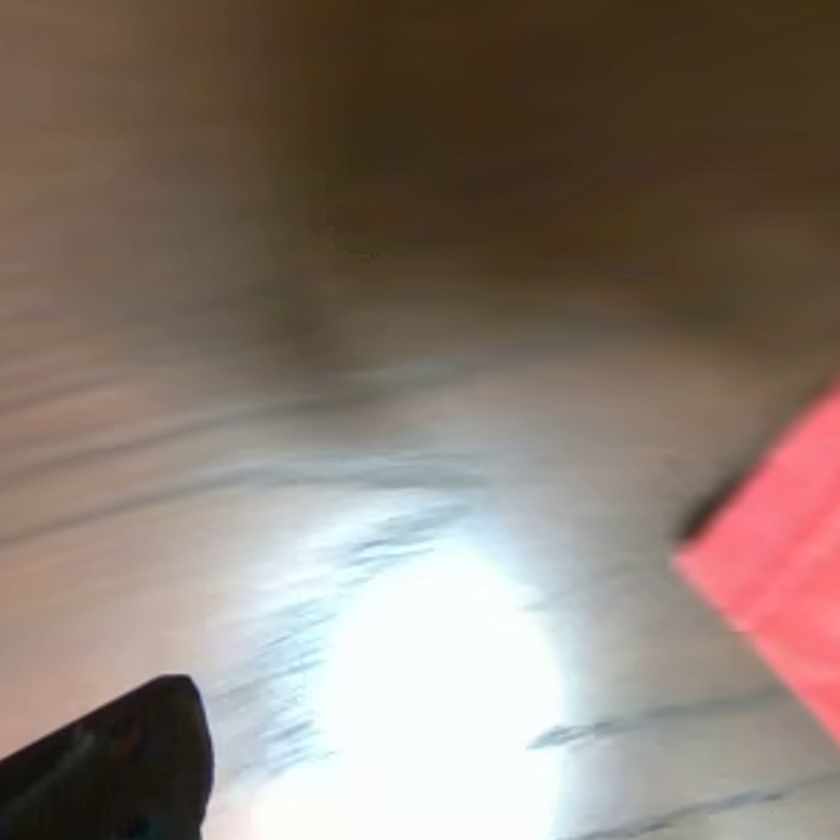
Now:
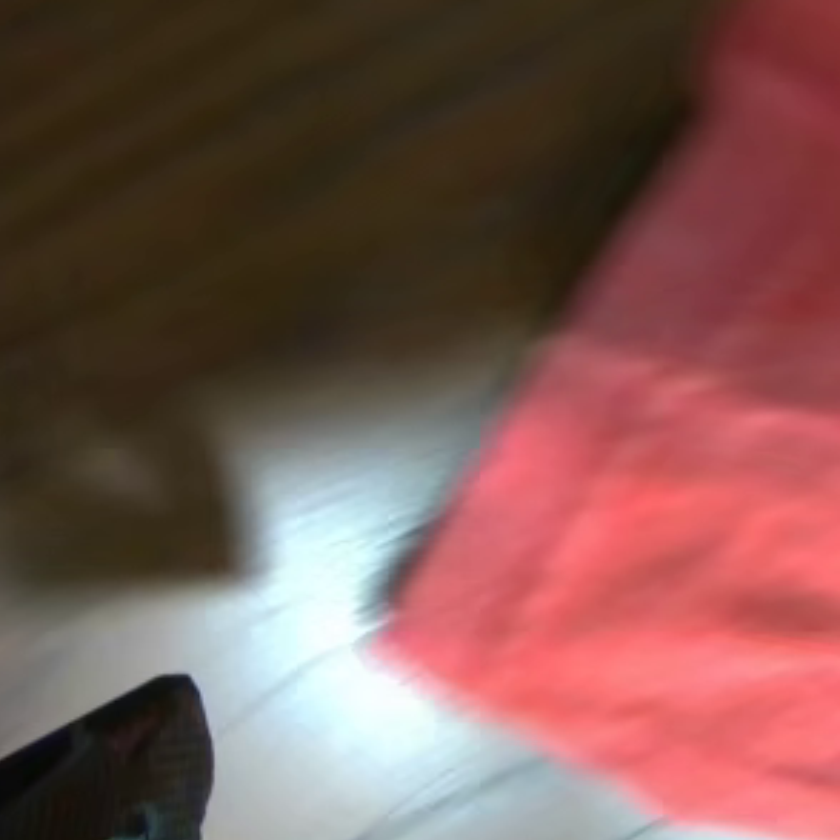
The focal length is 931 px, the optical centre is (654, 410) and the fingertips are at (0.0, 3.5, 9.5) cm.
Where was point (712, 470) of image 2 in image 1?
out of view
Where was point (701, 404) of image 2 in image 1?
out of view
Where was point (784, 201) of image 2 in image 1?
out of view
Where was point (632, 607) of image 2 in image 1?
out of view
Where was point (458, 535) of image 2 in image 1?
[759, 488]
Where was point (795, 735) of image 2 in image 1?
out of view
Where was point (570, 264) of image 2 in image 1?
out of view
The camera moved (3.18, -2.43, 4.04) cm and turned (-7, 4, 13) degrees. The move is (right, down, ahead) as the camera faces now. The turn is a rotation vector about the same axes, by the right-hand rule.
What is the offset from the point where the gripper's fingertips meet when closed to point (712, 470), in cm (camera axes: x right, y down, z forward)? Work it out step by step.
In image 1: out of view, so can't triangulate
Estimated depth ≈ 12.2 cm
Right of the camera = (x − centre x) × depth / focal length = (712 − 654) × 12.2 / 931 = 0.8 cm
Down from the camera = (y − centre y) × depth / focal length = (470 − 410) × 12.2 / 931 = 0.8 cm
Offset = (right, down, depth) − fingertips = (0.8, 0.8, 12.2) − (0.0, 3.5, 9.5) = (0.8, -2.7, 2.7) cm
Between the fingers? no
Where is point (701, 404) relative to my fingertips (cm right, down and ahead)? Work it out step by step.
In image 1: out of view, so can't triangulate
Estimated depth ≈ 11.8 cm
Right of the camera = (x − centre x) × depth / focal length = (701 − 654) × 11.8 / 931 = 0.6 cm
Down from the camera = (y − centre y) × depth / focal length = (404 − 410) × 11.8 / 931 = -0.1 cm
Offset = (right, down, depth) − fingertips = (0.6, -0.1, 11.8) − (0.0, 3.5, 9.5) = (0.6, -3.6, 2.3) cm
Between the fingers? no
